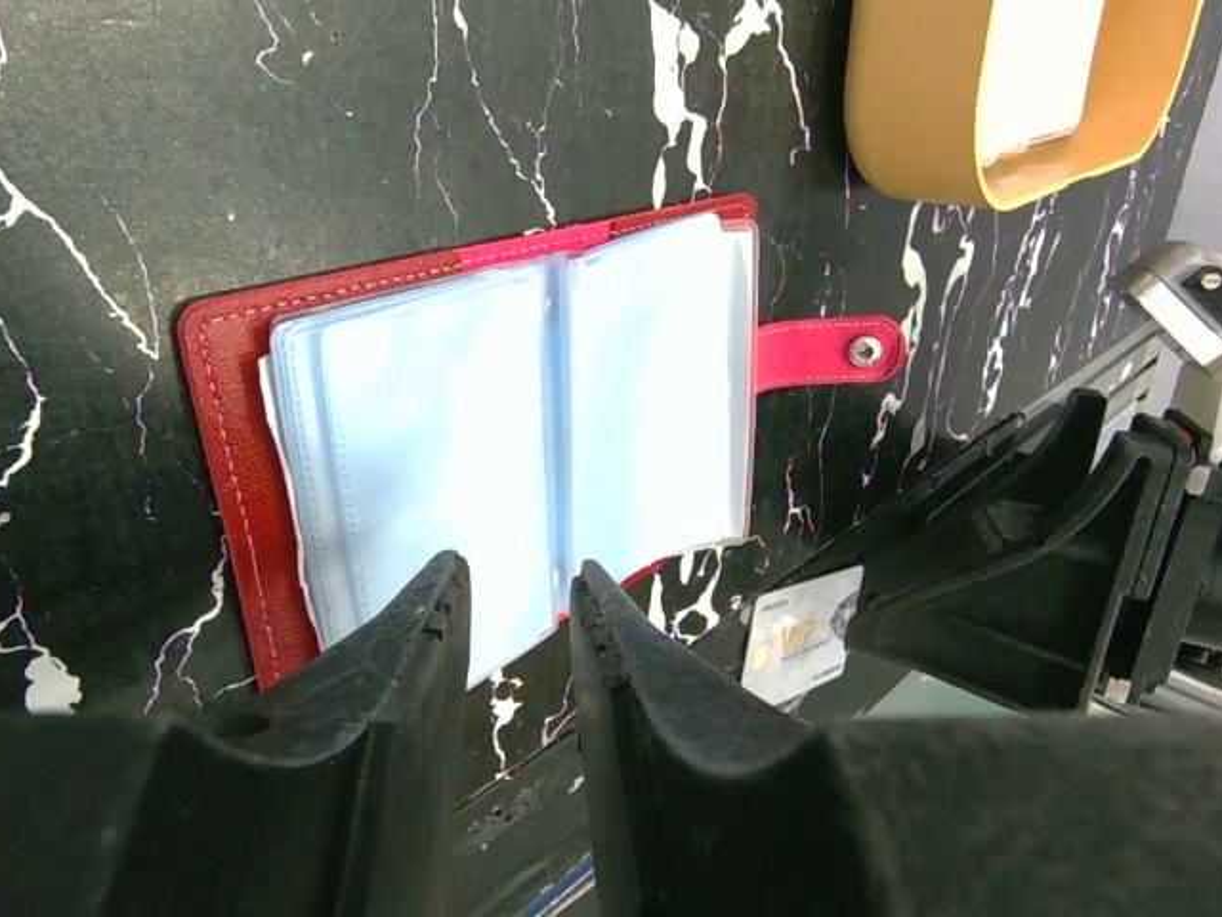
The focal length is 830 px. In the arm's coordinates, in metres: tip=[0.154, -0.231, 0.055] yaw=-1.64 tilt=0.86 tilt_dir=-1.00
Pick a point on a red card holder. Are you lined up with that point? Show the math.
Red card holder: at (226, 323)
Spot straight below the gripper: (415, 509)
Gap right in the picture: about -0.030 m
Gap up in the picture: about 0.042 m
Picture right, in the arm's axes = (cos(yaw), sin(yaw)) = (cos(-1.64), sin(-1.64)) = (-0.069, -0.998)
Picture up, in the arm's axes = (-sin(yaw), cos(yaw)) = (0.998, -0.069)
Move = gap right * picture right + gap up * picture up = -0.030 * (-0.069, -0.998) + 0.042 * (0.998, -0.069) = (0.044, 0.027) m
Goal = tip + move = (0.154, -0.231) + (0.044, 0.027) = (0.198, -0.204) m
Length of the move = sqrt(0.044^2 + 0.027^2) = 0.052 m
Lined up (within 0.02 m)? 0.052 >= 0.02, so no
